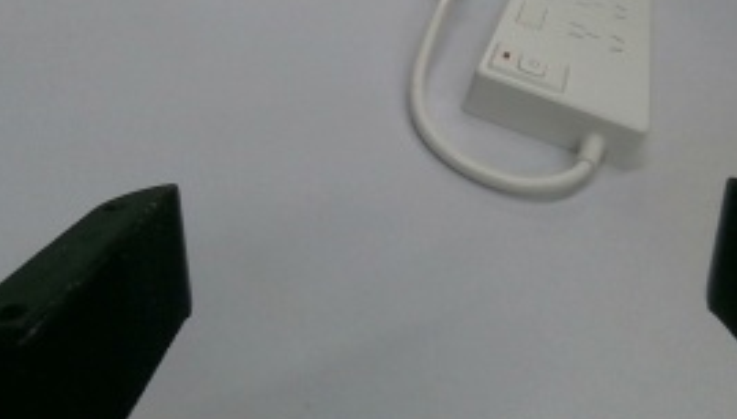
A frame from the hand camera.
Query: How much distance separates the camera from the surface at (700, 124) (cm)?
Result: 32.4 centimetres
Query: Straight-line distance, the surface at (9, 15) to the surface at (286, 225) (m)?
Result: 0.191 metres
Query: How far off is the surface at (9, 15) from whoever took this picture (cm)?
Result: 29.3 centimetres
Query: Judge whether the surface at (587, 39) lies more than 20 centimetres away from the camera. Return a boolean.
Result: true
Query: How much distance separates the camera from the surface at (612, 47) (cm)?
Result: 31.9 centimetres
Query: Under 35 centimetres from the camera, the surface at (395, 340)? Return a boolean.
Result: true
